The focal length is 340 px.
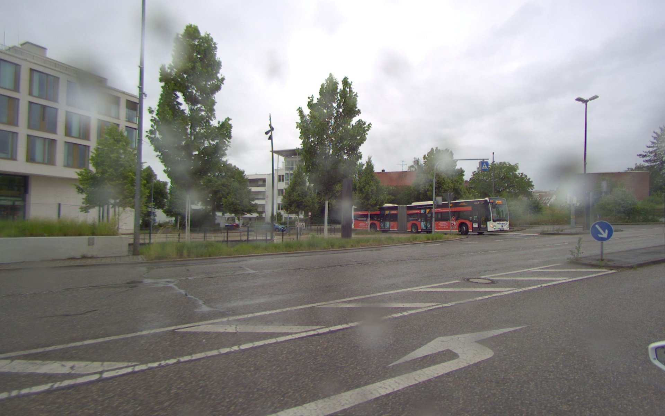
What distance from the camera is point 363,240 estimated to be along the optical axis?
54.0 ft

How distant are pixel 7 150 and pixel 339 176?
36691 millimetres

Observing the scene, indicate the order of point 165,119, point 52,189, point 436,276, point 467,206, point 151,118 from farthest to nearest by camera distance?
1. point 52,189
2. point 467,206
3. point 151,118
4. point 165,119
5. point 436,276

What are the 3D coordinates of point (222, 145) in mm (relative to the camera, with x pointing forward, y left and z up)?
(13079, 4309, 2412)

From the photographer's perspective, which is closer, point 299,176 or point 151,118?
point 151,118

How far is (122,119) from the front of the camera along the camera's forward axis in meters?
43.0

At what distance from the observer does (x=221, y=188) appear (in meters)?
61.8

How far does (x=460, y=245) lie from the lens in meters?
14.7

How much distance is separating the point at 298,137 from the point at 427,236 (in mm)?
9319

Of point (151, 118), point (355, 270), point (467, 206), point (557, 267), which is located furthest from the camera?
point (467, 206)

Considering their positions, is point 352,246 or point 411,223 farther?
point 411,223

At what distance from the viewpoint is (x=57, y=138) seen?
36889 millimetres

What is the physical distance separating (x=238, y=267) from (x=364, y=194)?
85.9 feet

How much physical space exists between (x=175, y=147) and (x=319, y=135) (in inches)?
253

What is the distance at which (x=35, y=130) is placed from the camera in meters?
35.2

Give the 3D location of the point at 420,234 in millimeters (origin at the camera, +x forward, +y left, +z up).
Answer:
(19141, -4789, -1293)

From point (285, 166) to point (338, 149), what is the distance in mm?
65238

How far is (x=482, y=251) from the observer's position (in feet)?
41.7

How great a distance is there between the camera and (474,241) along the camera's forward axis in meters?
16.6

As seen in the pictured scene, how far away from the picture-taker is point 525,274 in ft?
26.3

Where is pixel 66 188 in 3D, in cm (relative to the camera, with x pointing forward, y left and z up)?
(3906, 3078, 241)

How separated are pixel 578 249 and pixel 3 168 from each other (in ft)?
152

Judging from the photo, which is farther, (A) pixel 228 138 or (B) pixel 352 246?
(B) pixel 352 246
